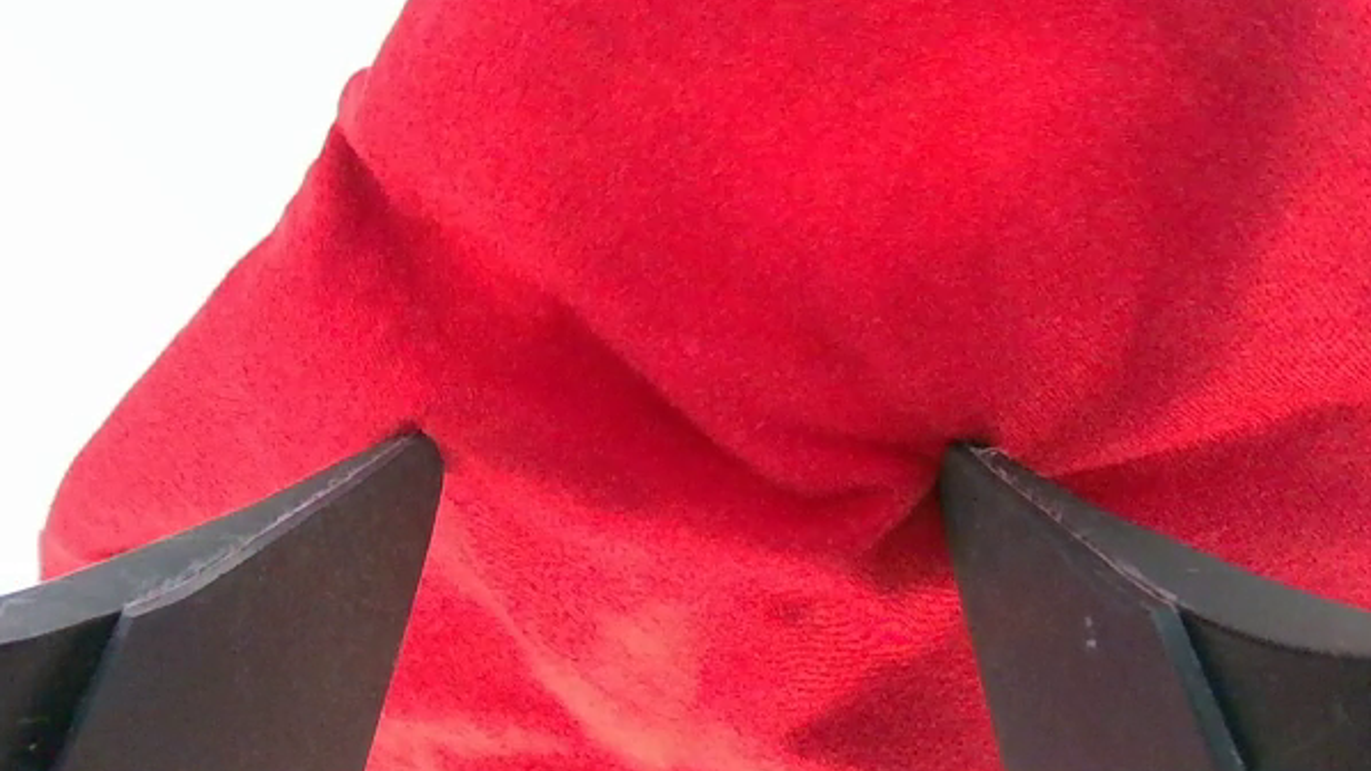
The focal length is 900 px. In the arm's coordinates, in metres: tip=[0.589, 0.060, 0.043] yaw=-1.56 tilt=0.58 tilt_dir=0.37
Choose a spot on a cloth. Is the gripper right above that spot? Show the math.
Cloth: at (796, 141)
Where the gripper would land: (691, 458)
Error right in the picture ≈ 0.016 m
Error up in the picture ≈ 0.052 m
Picture right, in the arm's axes = (cos(yaw), sin(yaw)) = (cos(-1.56), sin(-1.56)) = (0.011, -1.000)
Picture up, in the arm's axes = (-sin(yaw), cos(yaw)) = (1.000, 0.011)
Move = error right × picture right + error up × picture up = 0.016 × (0.011, -1.000) + 0.052 × (1.000, 0.011) = (0.052, -0.015) m
Goal = tip + move = (0.589, 0.060) + (0.052, -0.015) = (0.641, 0.045) m
Length of the move = √(0.052² + (-0.015)²) = 0.054 m
Lined up (within 0.02 m)? 0.054 ≥ 0.02, so no
